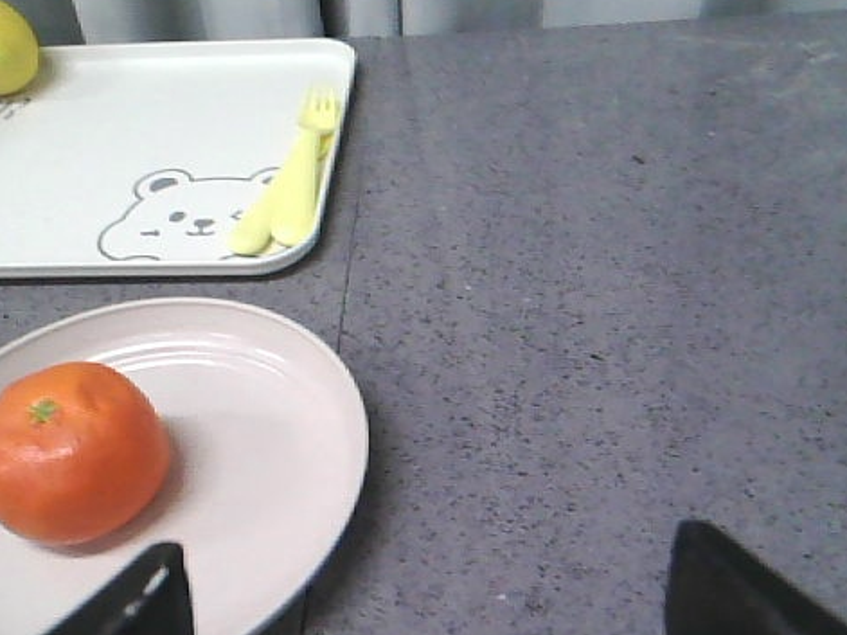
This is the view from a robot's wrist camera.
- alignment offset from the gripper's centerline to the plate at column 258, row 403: Left: 7.9 centimetres and down: 8.9 centimetres.
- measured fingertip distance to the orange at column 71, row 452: 24.5 centimetres.
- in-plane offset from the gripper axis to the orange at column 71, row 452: Left: 13.2 centimetres and down: 7.6 centimetres.
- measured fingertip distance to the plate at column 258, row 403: 29.2 centimetres.
